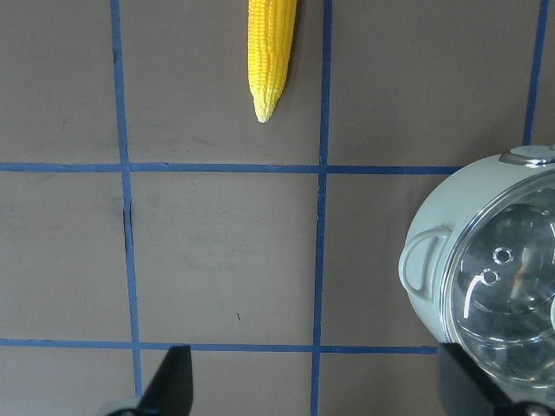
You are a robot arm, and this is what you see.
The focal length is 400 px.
Query: Move the jaws to point at the corn seen at (270, 16): how far each way?
a. 2.2cm to the left; 22.7cm up
b. 2.2cm to the right; 22.7cm down
c. 2.2cm to the right; 22.7cm up
d. 2.2cm to the left; 22.7cm down
Result: a. 2.2cm to the left; 22.7cm up
Query: how far forward must the claw go to be level with the corn seen at (270, 16)
a. 27.4cm
b. 48.3cm
Result: a. 27.4cm
